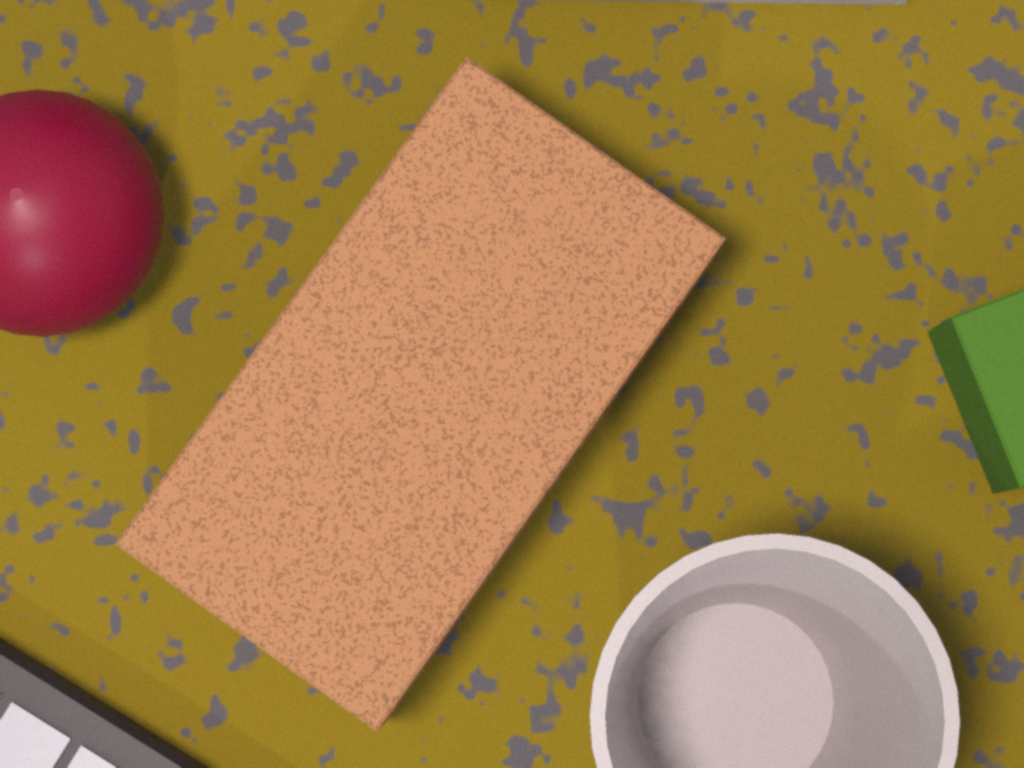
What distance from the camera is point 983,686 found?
0.616 m

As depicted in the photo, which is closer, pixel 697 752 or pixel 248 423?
pixel 248 423

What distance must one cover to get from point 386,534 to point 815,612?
0.328 feet

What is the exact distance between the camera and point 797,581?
563 mm

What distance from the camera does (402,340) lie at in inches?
22.44

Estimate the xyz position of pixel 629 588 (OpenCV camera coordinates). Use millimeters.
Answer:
(28, 49, 618)

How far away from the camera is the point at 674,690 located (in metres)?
0.612

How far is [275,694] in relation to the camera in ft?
2.019

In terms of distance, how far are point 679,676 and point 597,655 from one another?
0.020m

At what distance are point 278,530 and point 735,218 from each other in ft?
0.460

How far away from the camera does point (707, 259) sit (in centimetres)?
57.2

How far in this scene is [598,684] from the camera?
0.522 meters

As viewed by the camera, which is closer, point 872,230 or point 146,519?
point 146,519

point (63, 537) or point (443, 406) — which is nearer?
point (443, 406)

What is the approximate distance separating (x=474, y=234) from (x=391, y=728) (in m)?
0.124

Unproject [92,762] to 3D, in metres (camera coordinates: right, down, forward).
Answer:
(-0.097, 0.087, 0.597)

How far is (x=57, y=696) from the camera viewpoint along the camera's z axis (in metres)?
0.601

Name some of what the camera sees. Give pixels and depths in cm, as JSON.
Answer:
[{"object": "ball", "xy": [71, 213], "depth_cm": 57.0}]
